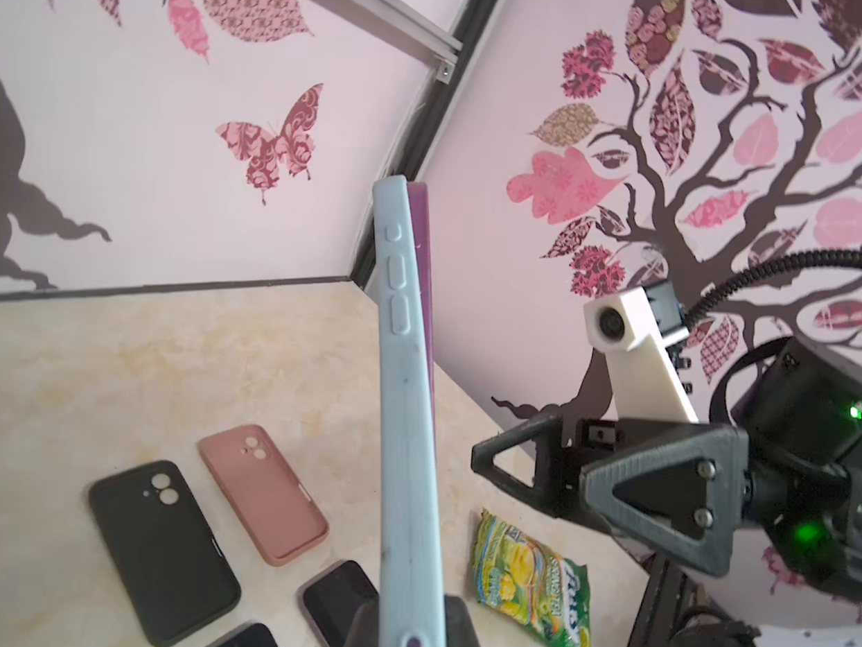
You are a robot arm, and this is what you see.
Prompt: From this vantage point, how far off is the slim pink phone? Tell me briefly.
Response: Looks like 47.0 centimeters.

Prompt: How much length does the slim pink phone have? Tell me briefly.
Response: Looks like 15.3 centimeters.

Prompt: What would you say the width of the slim pink phone is? Tell me briefly.
Response: Around 7.4 centimeters across.

Prompt: How far would I have to move to get from the green snack packet @ (532, 583) to the slim pink phone @ (278, 514) in a straight line? Tell me briefly.
Response: They're about 29.2 centimeters apart.

